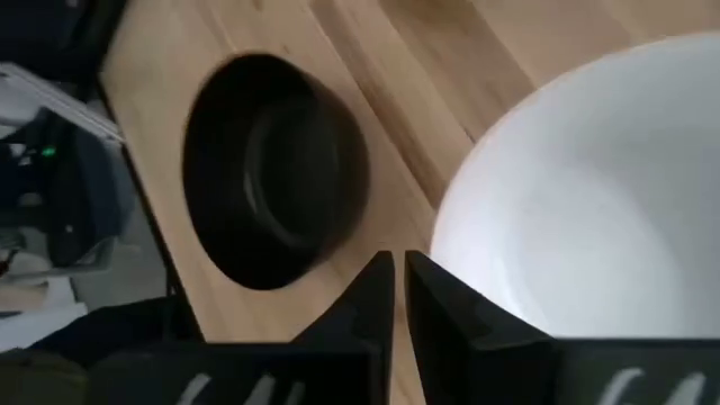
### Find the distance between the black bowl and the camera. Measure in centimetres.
32.1 cm

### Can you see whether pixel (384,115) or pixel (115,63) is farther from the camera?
pixel (115,63)

